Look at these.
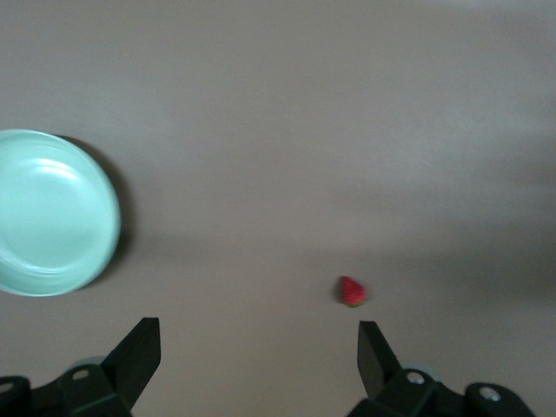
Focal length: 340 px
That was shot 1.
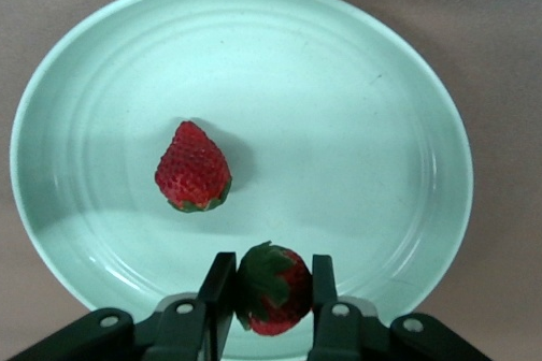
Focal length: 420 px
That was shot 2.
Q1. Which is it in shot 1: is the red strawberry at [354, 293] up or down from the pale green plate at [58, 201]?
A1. down

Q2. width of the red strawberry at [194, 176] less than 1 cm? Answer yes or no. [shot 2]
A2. No

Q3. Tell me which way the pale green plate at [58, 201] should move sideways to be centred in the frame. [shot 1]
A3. right

